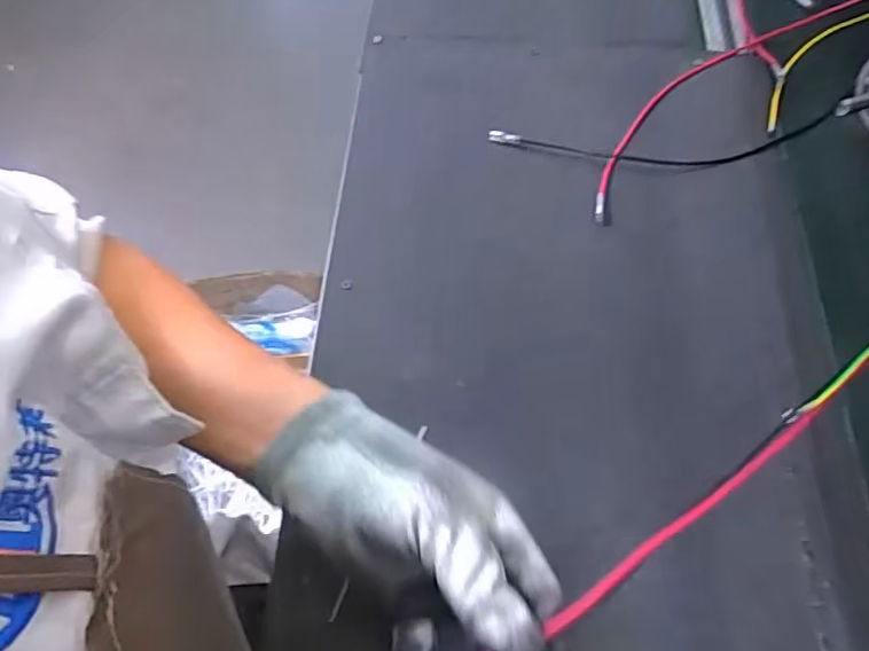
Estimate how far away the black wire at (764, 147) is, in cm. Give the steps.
Endpoints: (487, 139), (828, 120)
True size ≈ 27.4 cm
Size in the image = √((828 - 487)² + (139 - 120)²) = 342 px
Focal length ≈ 670 px
Depth = focal length × true size / size in the image = 670 × 27.4 / 342 = 53.7 cm
